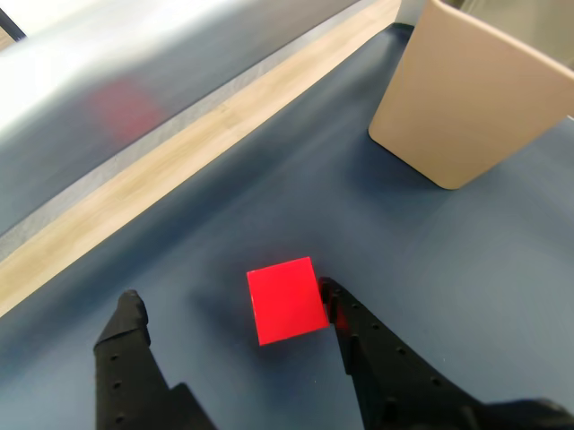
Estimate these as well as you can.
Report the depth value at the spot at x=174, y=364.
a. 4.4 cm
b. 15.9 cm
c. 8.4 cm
b. 15.9 cm
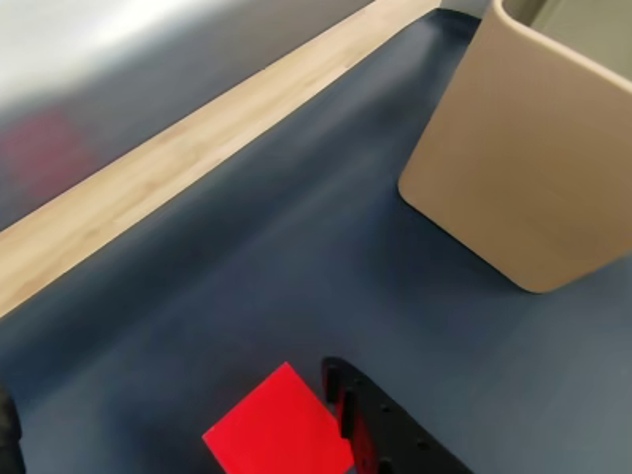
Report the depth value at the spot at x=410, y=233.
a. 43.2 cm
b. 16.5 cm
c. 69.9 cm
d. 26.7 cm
d. 26.7 cm
